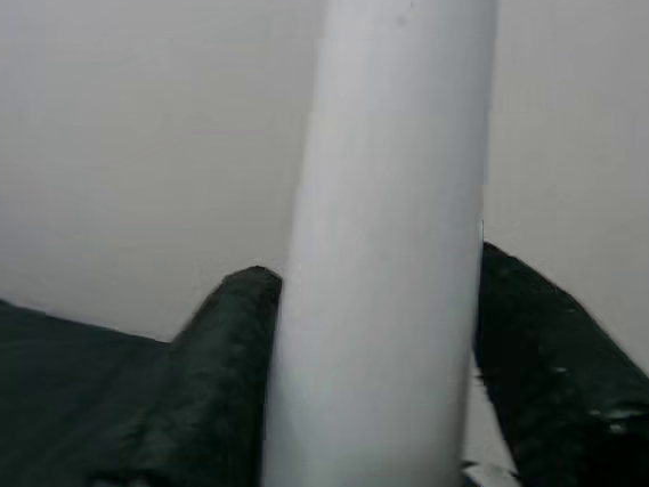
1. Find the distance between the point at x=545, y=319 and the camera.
0.068 meters
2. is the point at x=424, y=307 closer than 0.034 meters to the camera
no
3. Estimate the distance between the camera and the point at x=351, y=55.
0.079 meters
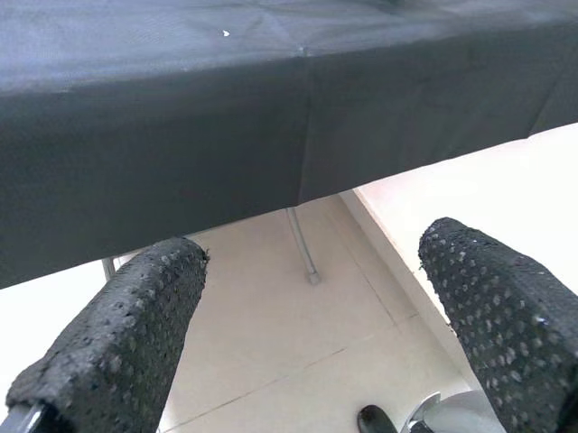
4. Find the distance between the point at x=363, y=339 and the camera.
0.859 meters
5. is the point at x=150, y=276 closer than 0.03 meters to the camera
no
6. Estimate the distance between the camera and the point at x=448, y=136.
0.354 meters
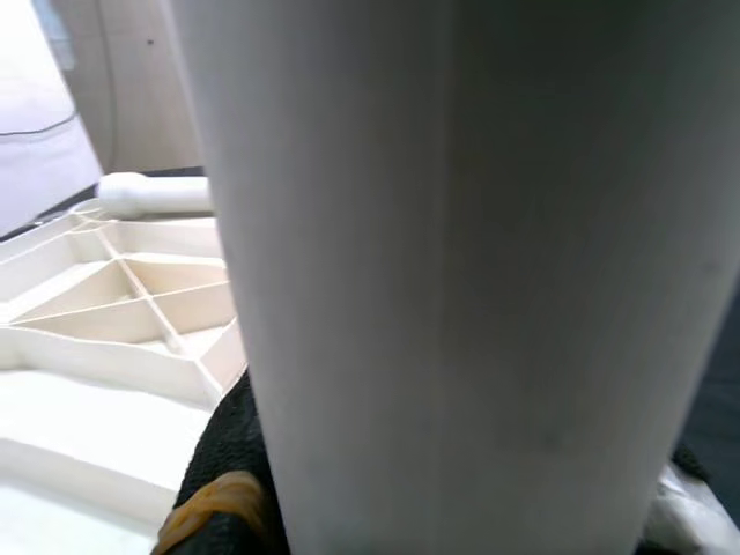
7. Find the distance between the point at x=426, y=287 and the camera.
0.046 meters
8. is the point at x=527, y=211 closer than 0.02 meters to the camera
no
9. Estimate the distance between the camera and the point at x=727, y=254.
0.048 meters
